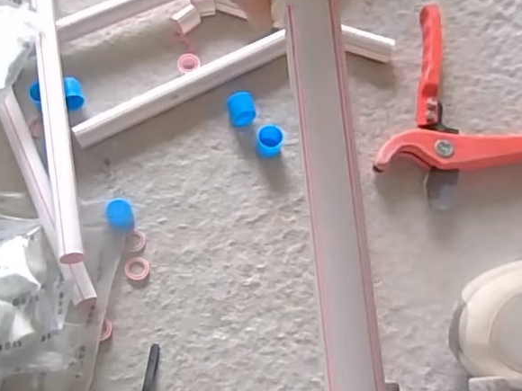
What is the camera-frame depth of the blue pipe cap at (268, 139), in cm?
51.4
